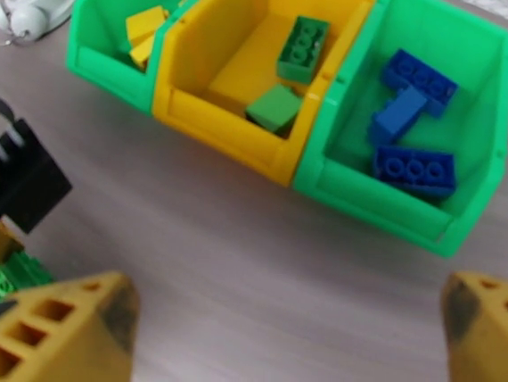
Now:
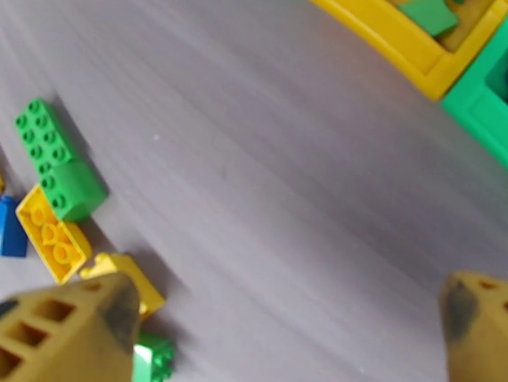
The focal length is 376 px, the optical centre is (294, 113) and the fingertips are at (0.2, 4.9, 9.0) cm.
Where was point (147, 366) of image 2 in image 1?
out of view
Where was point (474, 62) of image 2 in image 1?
[308, 143]
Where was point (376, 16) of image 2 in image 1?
[218, 127]
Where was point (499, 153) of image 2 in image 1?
[359, 215]
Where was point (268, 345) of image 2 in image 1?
out of view
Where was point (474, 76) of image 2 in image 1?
[311, 155]
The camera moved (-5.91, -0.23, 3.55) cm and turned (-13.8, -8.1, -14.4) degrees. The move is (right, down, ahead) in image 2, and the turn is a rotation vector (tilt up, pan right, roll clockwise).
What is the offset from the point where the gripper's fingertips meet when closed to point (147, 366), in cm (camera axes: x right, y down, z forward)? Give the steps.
In image 1: out of view, so can't triangulate
Estimated depth ~ 16.0 cm
Right of the camera ~ -8.4 cm
Down from the camera ~ 14.3 cm
Offset = (right, down, depth) - fingertips = (-8.4, 14.3, 16.0) - (0.2, 4.9, 9.0) = (-8.6, 9.4, 7.0) cm
Between the fingers? no
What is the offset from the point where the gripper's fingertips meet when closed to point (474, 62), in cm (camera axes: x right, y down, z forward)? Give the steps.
In image 1: (308, 143)
Lens distortion: too large to triangulate
Estimated depth ~ 19.4 cm
Right of the camera ~ 10.3 cm
Down from the camera ~ -2.9 cm
Offset = (right, down, depth) - fingertips = (10.3, -2.9, 19.4) - (0.2, 4.9, 9.0) = (10.1, -7.8, 10.4) cm
Between the fingers? no
